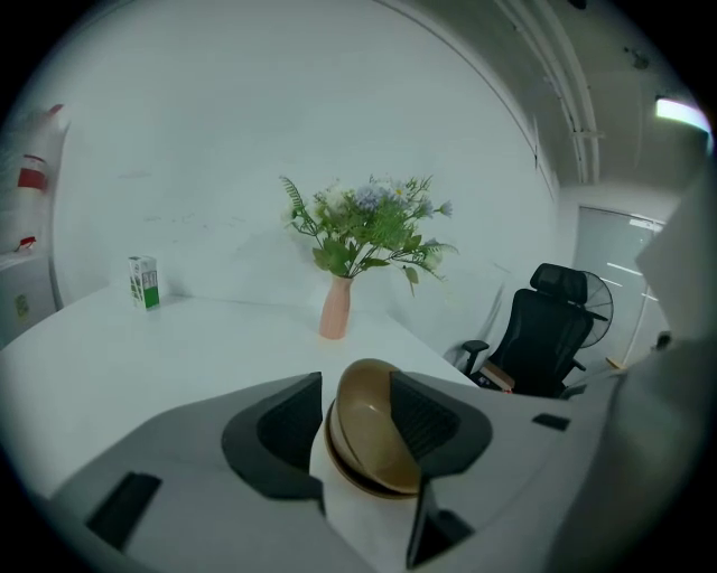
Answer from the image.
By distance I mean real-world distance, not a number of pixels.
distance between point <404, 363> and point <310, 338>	192 millimeters
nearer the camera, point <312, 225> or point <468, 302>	point <312, 225>
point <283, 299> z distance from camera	428 millimeters
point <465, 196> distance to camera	560 millimeters
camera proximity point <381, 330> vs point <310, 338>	point <310, 338>
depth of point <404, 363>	309 millimeters
